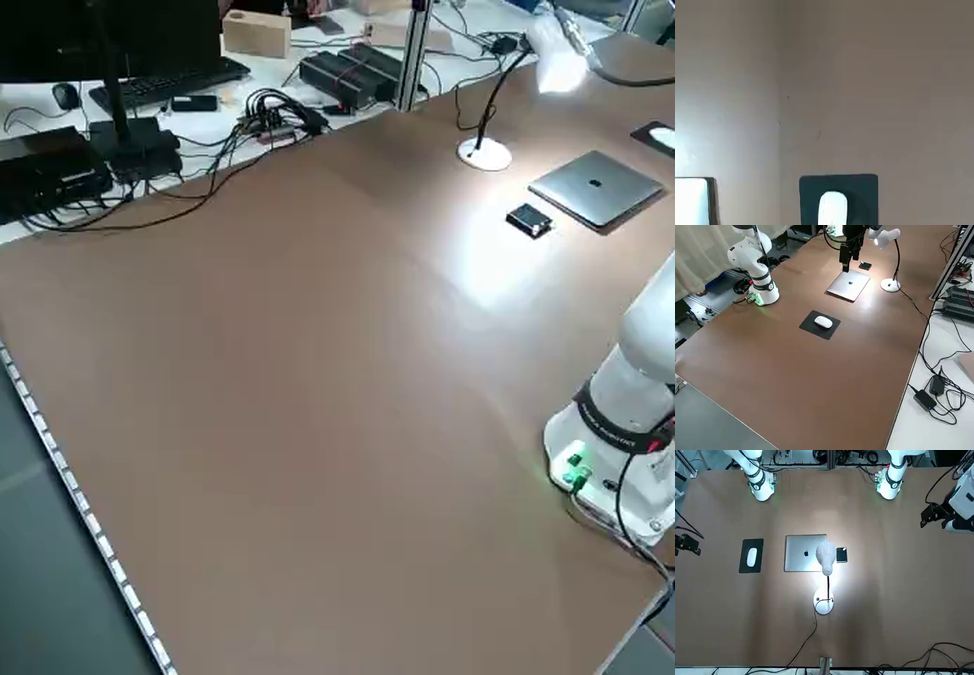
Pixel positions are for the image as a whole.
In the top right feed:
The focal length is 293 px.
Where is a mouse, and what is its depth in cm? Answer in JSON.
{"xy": [832, 216], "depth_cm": 59.7}
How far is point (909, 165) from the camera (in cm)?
60.9
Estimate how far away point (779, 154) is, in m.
0.60
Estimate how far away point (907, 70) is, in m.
0.59
